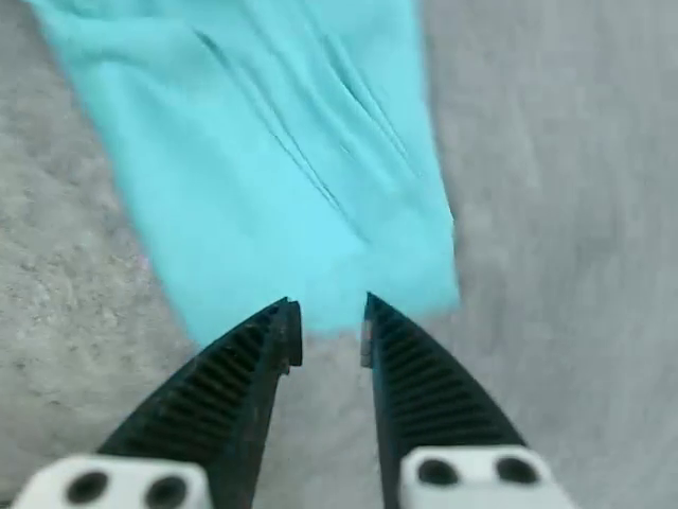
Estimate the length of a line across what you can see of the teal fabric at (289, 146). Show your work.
Physical size: about 12.5 cm
Edges: (116, 176), (429, 123)
Size in pixels = sqrt((429 - 116)^2 + (176 - 123)^2) = 317 px
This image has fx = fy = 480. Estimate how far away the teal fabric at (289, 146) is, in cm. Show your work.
Depth = focal length * physical size / size in pixels = 480 * 12.5 / 317 = 18.9 cm
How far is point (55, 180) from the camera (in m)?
0.191
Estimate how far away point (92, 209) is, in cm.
19.7
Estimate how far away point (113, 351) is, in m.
0.228
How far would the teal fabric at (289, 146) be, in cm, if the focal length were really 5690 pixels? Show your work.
Depth = focal length * physical size / size in pixels = 5690 * 12.5 / 317 = 224.4 cm
